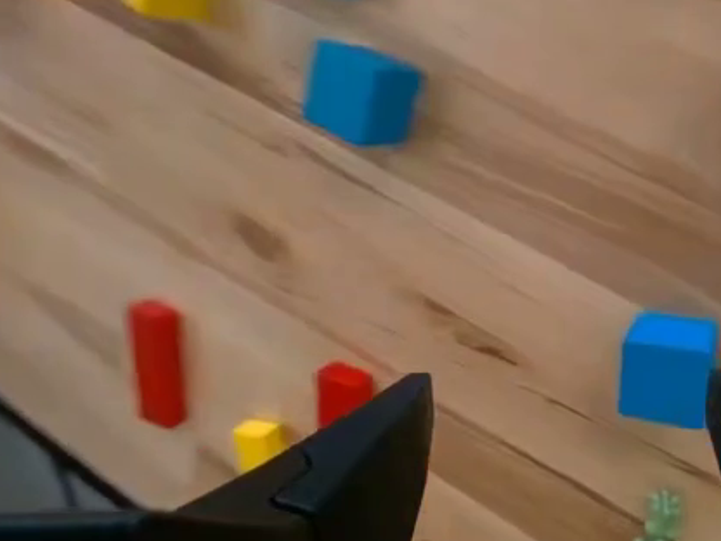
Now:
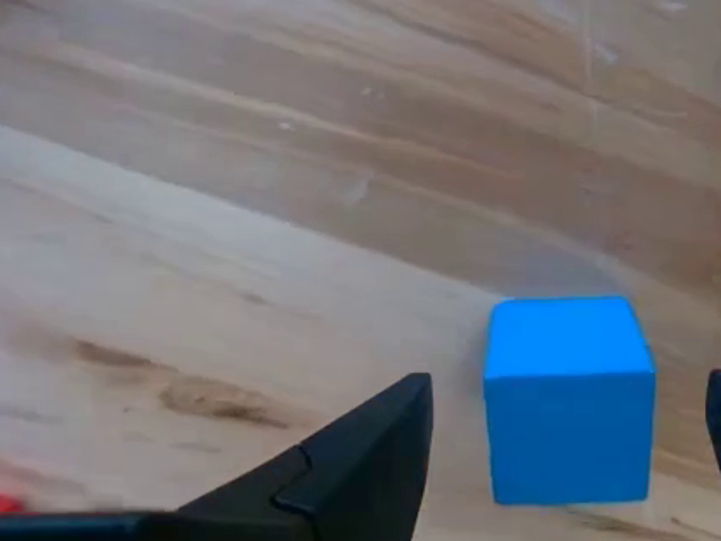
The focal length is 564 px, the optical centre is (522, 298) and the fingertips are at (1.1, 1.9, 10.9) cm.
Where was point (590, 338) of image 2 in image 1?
[684, 335]
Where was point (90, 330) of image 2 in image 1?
[433, 292]
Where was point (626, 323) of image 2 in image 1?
[709, 332]
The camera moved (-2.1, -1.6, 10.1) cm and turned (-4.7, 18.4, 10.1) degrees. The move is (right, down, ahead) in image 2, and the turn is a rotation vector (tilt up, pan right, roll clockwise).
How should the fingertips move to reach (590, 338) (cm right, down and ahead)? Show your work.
Same point in image 1: (684, 335)
Lens distortion: small
With the camera's turn undone = (684, 335) rotated by (4.7, -18.4, -10.1) degrees = (499, 276)
Disparity in x = 499 - 590 = -91 px
Pixels from centre = 499 - 522 = -23 px
Depth = (focal length * move right - pixels from centre * move ahead) / disparity = (564 * (-2.1) - (-23) * 10.1) / (-91) = (-1184.4 - (-232.3)) / (-91) = -952.1 / (-91) = 10.5 cm
Right of the camera = (x - centre x) * depth / focal length = (590 - 522) * 10.5 / 564 = 1.3 cm
Down from the camera = (y - centre y) * depth / focal length = (338 - 298) * 10.5 / 564 = 0.7 cm
From the fingertips = (right, down, depth) - fingertips = (1.3, 0.7, 10.5) - (1.1, 1.9, 10.9) = (0.2, -1.2, -0.4) cm
Between the fingers? maybe
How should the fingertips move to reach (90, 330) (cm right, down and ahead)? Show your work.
Same point in image 1: (433, 292)
Lens distortion: small
With the camera's turn undone = (433, 292) rotated by (4.7, -18.4, -10.1) degrees = (226, 277)
Disparity in x = 226 - 90 = 136 px
Pixels from centre = 226 - 522 = -296 px
Depth = (focal length * move right - pixels from centre * move ahead) / disparity = (564 * (-2.1) - (-296) * 10.1) / 136 = (-1184.4 - (-2989.6)) / 136 = 1805.2 / 136 = 13.3 cm
Right of the camera = (x - centre x) * depth / focal length = (90 - 522) * 13.3 / 564 = -10.2 cm
Down from the camera = (y - centre y) * depth / focal length = (330 - 298) * 13.3 / 564 = 0.8 cm
From the fingertips = (right, down, depth) - fingertips = (-10.2, 0.8, 13.3) - (1.1, 1.9, 10.9) = (-11.3, -1.1, 2.4) cm
Between the fingers? no
